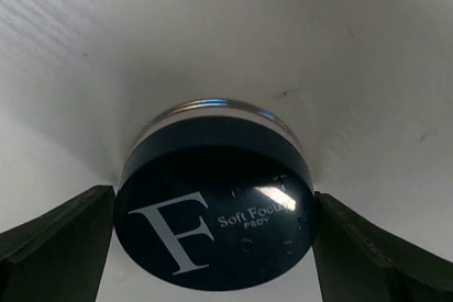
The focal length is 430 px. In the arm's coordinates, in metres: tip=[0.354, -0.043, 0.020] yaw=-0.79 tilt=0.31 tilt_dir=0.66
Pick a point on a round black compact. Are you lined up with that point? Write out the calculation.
Round black compact: at (213, 217)
Where the gripper would land: (208, 199)
Error right in the image: about 0.001 m
Error up in the image: about 0.008 m, after correcting for the viewing angle (in raw pixels, the point is below the landing spot)
Image right, in the arm's axes = (cos(yaw), sin(yaw)) = (cos(-0.79), sin(-0.79)) = (0.704, -0.710)
Image up, in the arm's axes = (-sin(yaw), cos(yaw)) = (0.710, 0.704)
Move = error right * image right + error up * image up = 0.001 * (0.704, -0.710) + 0.008 * (0.710, 0.704) = (0.006, 0.005) m
New position = tip + move = (0.354, -0.043) + (0.006, 0.005) = (0.360, -0.038) m
Length of the move = sqrt(0.006^2 + 0.005^2) = 0.008 m
Lined up (within 0.02 m)? 0.008 < 0.02, so yes
